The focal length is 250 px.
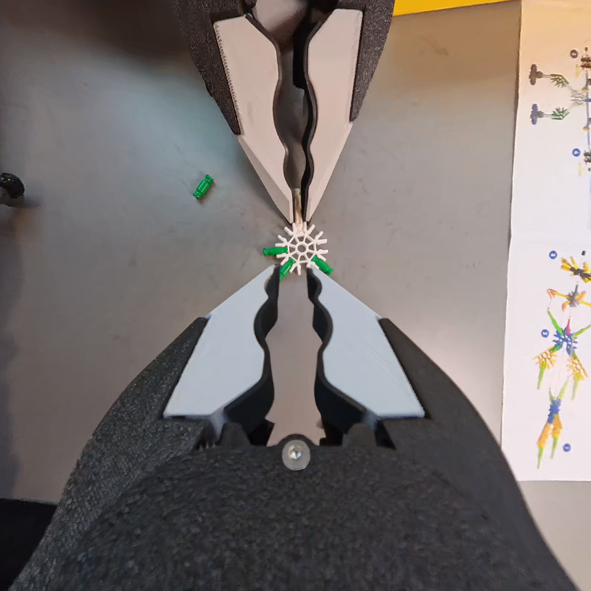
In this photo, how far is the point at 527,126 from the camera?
0.19 metres

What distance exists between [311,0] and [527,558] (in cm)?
19.7

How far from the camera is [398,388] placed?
7.0cm

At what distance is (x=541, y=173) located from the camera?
0.20 meters

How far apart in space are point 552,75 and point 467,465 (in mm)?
303

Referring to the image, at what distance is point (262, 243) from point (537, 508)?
0.29m

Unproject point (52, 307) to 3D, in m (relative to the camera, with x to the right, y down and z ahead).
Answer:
(-0.169, 0.008, 0.172)

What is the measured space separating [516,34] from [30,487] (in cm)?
49.0

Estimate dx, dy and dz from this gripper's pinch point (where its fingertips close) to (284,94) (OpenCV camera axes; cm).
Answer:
(-0.8, -13.4, 3.1)

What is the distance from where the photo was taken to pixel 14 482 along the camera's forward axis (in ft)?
0.56

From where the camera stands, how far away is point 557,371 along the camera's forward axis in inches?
7.63

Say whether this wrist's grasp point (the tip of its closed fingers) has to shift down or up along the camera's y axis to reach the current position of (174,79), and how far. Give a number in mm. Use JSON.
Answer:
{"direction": "up", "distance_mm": 141}

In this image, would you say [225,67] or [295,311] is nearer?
[225,67]

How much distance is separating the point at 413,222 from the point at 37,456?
31.6 centimetres

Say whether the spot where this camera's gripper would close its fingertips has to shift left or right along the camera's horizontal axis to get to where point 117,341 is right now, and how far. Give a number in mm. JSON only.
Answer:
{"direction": "left", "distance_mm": 126}

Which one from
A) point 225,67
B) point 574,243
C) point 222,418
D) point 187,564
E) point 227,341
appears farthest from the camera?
point 574,243

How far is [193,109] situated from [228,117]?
8.2cm

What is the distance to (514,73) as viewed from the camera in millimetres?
194

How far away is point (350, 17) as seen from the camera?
0.352 feet

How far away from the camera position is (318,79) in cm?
12.0

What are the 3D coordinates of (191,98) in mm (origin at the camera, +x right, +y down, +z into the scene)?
(-75, -143, 179)

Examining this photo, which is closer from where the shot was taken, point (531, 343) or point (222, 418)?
point (222, 418)

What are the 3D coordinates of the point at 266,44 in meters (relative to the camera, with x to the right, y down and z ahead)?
(-0.013, -0.111, 0.109)

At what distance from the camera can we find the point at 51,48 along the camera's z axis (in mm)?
173

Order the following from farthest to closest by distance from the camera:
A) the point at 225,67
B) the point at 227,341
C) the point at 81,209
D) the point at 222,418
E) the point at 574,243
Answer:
the point at 574,243 > the point at 81,209 > the point at 225,67 > the point at 227,341 > the point at 222,418

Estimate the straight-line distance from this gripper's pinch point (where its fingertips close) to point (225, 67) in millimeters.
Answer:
103

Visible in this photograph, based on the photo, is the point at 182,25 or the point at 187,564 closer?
the point at 187,564
